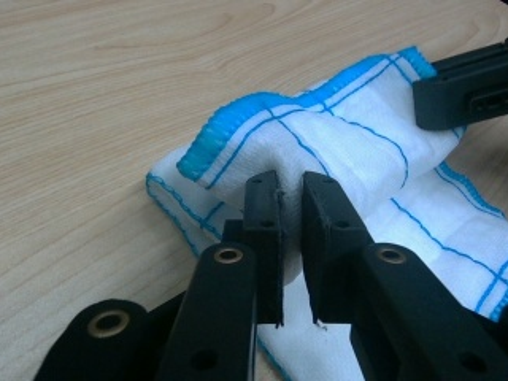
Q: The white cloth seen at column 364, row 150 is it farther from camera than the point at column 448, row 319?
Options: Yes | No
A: Yes
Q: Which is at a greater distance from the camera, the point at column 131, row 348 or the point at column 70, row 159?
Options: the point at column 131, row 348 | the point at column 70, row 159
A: the point at column 70, row 159
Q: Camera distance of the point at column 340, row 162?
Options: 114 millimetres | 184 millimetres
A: 114 millimetres
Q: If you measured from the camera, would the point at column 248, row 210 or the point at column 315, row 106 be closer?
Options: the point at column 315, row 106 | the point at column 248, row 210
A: the point at column 248, row 210
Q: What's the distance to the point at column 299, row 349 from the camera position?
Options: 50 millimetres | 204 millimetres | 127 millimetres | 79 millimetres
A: 127 millimetres
